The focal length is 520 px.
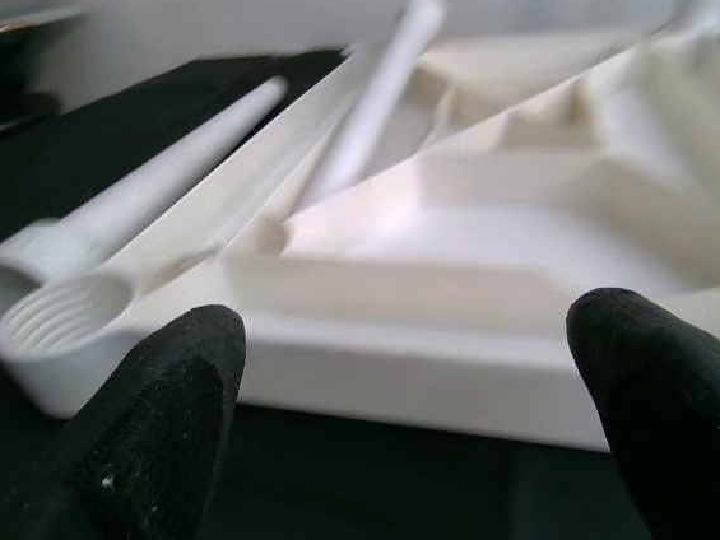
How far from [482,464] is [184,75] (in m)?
0.768

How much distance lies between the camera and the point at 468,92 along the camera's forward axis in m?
0.389

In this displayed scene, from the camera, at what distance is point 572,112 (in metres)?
0.351

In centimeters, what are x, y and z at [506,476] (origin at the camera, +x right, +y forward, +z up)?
(4.3, 15.1, -6.1)

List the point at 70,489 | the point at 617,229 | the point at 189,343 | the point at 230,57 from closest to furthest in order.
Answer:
1. the point at 70,489
2. the point at 189,343
3. the point at 617,229
4. the point at 230,57

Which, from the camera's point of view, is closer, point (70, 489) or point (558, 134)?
point (70, 489)

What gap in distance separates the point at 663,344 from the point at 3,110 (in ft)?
3.075

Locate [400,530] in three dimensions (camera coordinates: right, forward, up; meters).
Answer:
(0.012, 0.144, -0.073)

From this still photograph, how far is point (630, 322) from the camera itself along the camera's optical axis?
3.18 inches

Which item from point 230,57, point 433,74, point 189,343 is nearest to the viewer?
point 189,343

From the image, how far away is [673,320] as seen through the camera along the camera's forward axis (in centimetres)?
7.9

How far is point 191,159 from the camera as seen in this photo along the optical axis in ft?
1.115

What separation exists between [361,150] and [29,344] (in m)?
0.187

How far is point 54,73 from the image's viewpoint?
897 millimetres

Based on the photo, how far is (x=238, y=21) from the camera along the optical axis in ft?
2.555

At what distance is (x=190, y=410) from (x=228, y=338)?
0.066 ft

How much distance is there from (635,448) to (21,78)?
0.980 meters

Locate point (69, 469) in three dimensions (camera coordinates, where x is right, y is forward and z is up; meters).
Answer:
(-0.032, 0.057, -0.022)

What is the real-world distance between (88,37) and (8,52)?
126mm

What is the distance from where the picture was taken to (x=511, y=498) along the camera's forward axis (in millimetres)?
146

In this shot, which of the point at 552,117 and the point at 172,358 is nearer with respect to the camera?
the point at 172,358

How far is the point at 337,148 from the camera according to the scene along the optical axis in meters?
0.291
